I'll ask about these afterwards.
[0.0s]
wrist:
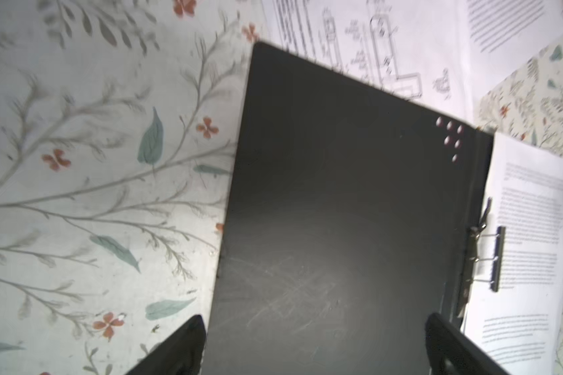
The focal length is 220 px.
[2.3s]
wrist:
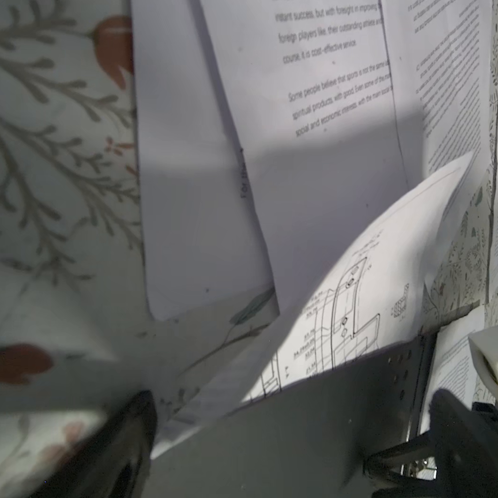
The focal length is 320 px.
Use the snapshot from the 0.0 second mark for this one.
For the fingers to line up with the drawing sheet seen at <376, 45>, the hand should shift 59 millimeters right.
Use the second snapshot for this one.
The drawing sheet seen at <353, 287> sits 177 millimeters from the camera.
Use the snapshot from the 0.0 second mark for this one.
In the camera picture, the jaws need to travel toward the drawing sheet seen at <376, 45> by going up.
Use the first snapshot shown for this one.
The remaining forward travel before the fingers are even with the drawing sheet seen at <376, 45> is 182 millimeters.
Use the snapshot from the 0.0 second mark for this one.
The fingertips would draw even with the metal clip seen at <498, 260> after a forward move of 145 millimeters.
